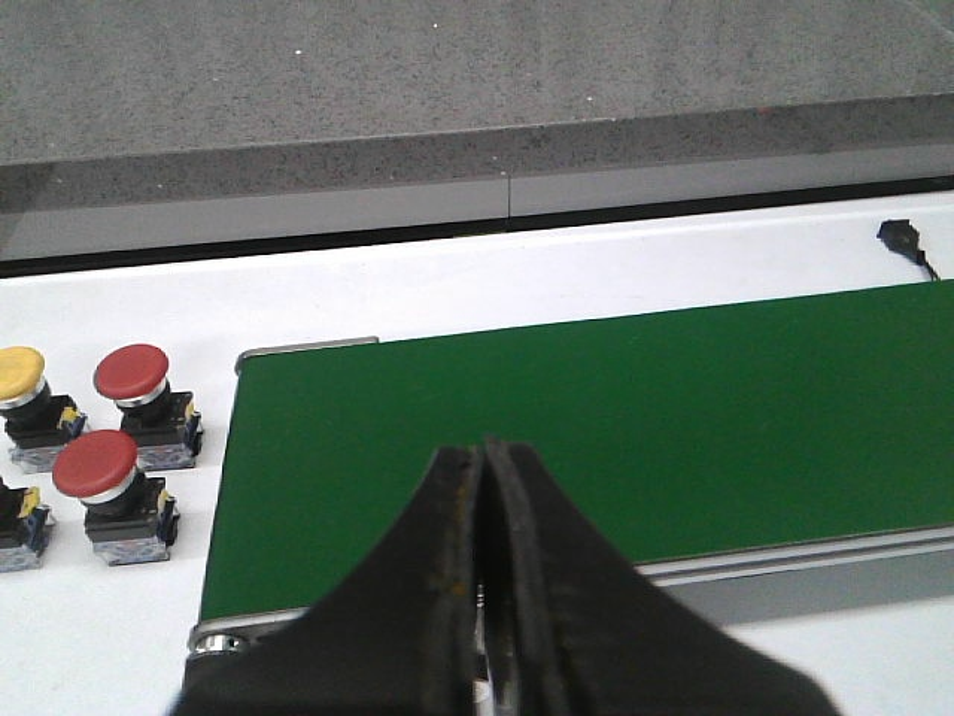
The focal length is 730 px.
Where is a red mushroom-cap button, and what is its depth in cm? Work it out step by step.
Location: (130, 372)
Endpoints: (96, 372), (166, 372)
Span in pixels = 166 - 96 = 70 px
Real span ≈ 3.7 cm
Distance = focal length * real span / span in pixels = 730 * 3.7 / 70 = 38.6 cm
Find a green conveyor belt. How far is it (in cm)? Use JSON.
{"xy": [720, 428], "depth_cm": 35.8}
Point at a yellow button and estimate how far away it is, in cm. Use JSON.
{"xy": [21, 364], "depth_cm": 39.9}
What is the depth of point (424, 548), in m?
0.083
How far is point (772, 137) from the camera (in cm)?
55.8
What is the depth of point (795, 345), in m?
0.396
